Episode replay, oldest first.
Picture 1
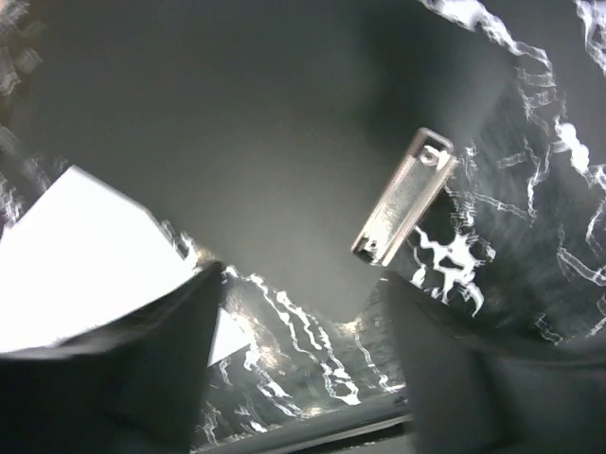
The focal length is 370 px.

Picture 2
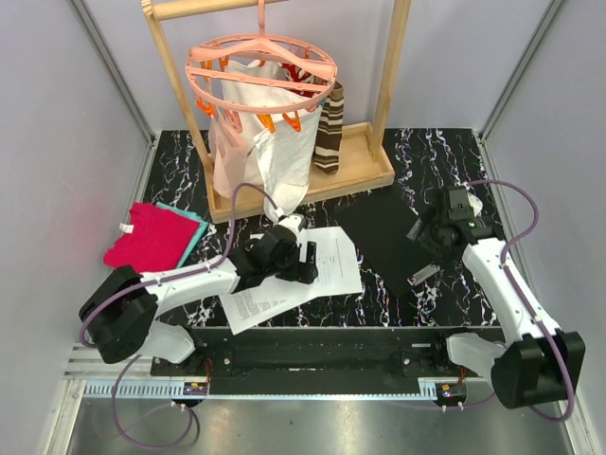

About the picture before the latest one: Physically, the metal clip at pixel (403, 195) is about one hundred one millimetres in length.
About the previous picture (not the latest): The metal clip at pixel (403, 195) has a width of thirty-one millimetres.
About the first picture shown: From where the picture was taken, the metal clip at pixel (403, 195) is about two hundred fifty-two millimetres away.
